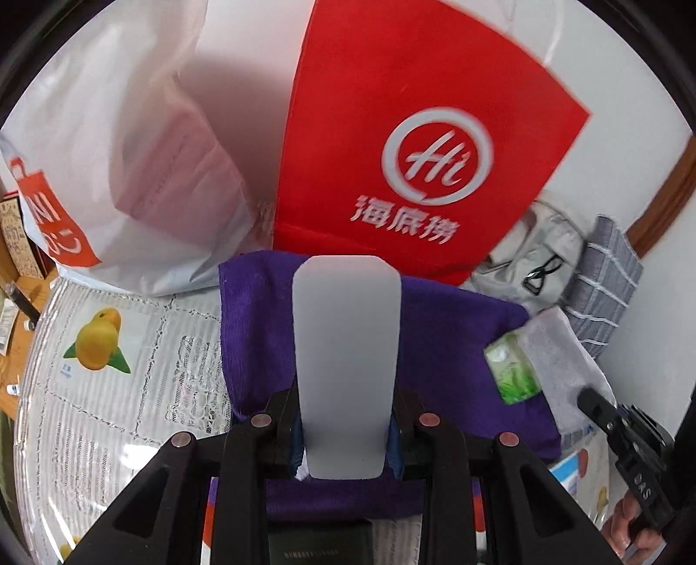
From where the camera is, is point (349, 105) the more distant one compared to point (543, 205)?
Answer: nope
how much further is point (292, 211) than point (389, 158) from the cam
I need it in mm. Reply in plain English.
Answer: Around 49 millimetres, I think.
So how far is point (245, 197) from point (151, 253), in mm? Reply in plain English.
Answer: Around 99 millimetres.
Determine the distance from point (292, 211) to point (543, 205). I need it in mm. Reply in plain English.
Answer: Best guess: 274 millimetres.
